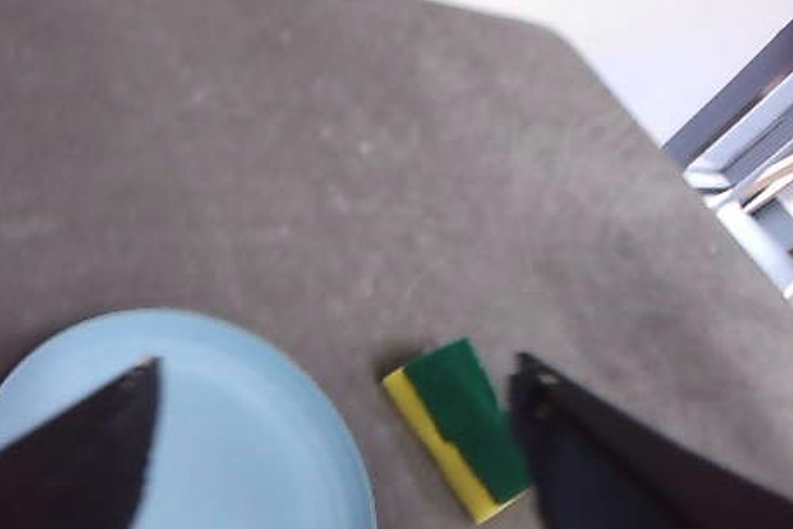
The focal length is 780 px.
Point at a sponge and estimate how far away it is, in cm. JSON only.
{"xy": [462, 427], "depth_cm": 48.8}
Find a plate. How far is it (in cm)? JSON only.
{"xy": [225, 484], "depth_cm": 40.2}
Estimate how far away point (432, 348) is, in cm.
56.2
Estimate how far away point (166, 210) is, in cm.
51.5
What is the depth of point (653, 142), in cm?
106.4
